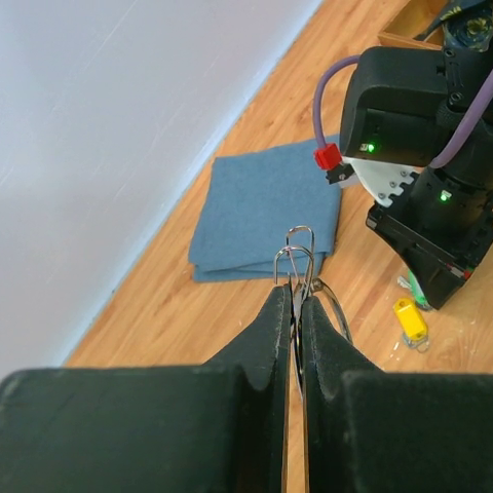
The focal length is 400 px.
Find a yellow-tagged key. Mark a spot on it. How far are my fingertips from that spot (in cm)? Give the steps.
Where the fingertips would meet: at (297, 300), depth: about 14.9 cm
Yellow-tagged key: at (414, 328), depth: about 40.8 cm
Forward = object depth - fingertip depth = 40.8 - 14.9 = 25.9 cm
Right of the fingertips: about 11.8 cm
Down from the fingertips: about 6.1 cm
Distance = sqrt(forward^2 + right^2 + down^2) = sqrt(25.9^2 + 11.8^2 + 6.1^2) = 29.1 cm
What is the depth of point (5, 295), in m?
0.645
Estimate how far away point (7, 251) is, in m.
0.621
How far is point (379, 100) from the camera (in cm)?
23.6
